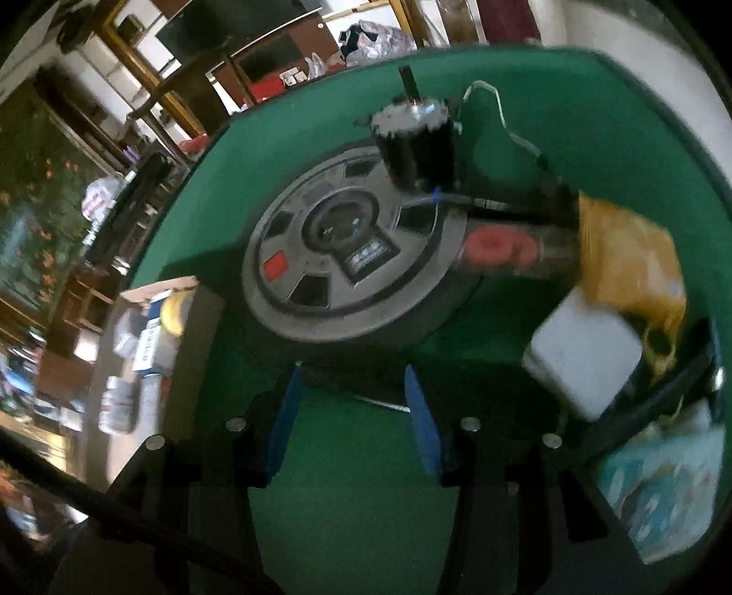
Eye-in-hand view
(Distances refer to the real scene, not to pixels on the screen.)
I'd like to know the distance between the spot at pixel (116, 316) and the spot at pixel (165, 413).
21.2cm.
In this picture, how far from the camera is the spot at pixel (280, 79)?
158.6cm.
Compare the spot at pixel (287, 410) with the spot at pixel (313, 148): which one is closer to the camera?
The spot at pixel (287, 410).
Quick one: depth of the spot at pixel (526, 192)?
15.5cm.
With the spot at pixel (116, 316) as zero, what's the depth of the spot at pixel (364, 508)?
-14.9cm.
